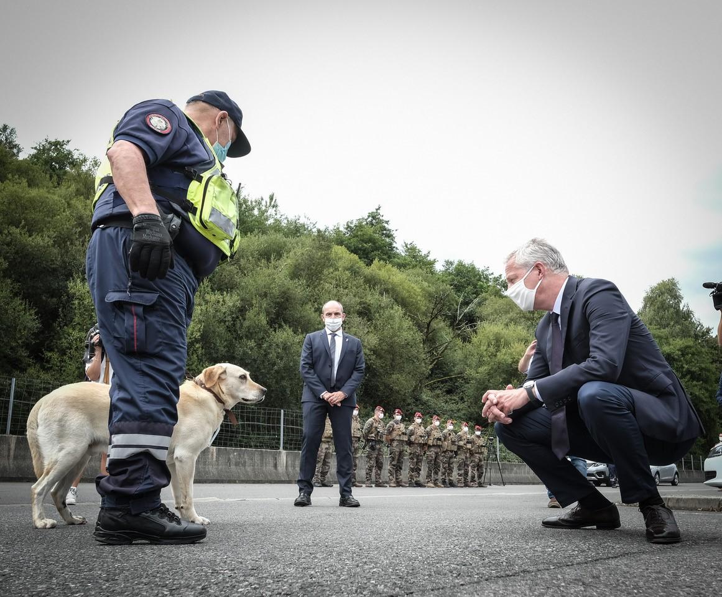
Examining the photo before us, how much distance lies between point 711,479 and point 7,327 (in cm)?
2350

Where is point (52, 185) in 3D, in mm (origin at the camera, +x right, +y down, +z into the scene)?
(-17244, -6345, 38188)

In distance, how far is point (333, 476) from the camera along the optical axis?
19453 mm

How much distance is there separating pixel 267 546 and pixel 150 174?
1847mm

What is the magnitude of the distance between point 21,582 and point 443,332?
50991mm

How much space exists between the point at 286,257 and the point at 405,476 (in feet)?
61.6

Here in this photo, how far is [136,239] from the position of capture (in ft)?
9.46

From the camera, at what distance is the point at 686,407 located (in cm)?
337

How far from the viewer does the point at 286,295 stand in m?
33.8

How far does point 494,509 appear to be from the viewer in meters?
6.11

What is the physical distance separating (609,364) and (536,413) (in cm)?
61

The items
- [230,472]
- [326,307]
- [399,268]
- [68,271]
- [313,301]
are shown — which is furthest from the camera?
[399,268]

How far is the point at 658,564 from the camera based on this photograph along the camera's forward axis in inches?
91.9

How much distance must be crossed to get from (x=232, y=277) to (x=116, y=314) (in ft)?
103

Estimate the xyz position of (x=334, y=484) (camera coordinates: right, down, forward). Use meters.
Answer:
(-0.71, 4.93, 18.09)

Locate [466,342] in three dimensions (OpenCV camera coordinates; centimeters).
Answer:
(895, 379, 5816)

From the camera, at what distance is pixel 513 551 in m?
2.55

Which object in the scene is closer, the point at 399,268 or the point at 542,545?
the point at 542,545

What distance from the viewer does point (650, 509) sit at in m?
3.19

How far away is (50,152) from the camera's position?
45.4 meters

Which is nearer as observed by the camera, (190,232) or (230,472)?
(190,232)

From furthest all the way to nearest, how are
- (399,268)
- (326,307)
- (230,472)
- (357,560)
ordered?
1. (399,268)
2. (230,472)
3. (326,307)
4. (357,560)

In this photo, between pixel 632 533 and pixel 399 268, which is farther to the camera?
pixel 399 268
